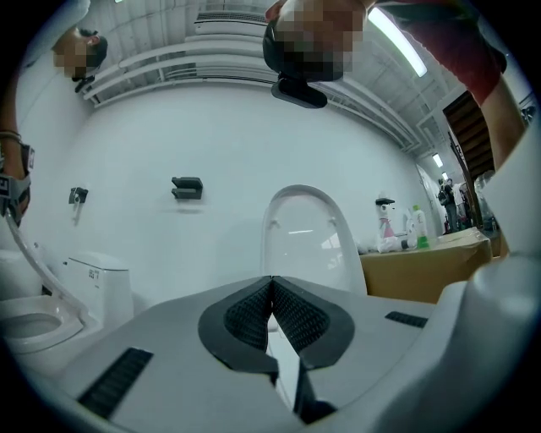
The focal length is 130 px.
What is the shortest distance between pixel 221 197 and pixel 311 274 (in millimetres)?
673

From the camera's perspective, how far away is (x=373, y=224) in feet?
3.478

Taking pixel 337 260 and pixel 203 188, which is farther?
pixel 203 188

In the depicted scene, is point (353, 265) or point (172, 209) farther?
point (172, 209)

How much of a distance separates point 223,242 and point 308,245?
0.482 metres

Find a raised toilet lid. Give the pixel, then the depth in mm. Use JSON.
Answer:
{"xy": [303, 238], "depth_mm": 512}

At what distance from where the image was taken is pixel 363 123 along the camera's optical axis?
169.3cm

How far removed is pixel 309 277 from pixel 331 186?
33.74 inches

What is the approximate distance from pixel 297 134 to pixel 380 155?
1.549 m

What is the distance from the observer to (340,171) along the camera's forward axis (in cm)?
112.2

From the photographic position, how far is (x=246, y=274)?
69.7 centimetres

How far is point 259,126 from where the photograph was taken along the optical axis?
103.2 cm

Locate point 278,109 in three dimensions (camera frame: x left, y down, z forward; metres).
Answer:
(-0.092, -1.191, 1.187)

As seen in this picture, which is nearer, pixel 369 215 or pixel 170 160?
pixel 170 160

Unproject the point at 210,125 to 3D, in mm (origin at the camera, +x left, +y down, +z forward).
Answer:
(520, -787, 920)

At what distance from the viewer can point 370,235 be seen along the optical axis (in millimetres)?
1014

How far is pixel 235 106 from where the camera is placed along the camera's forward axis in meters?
1.059

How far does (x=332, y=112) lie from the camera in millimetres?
1500
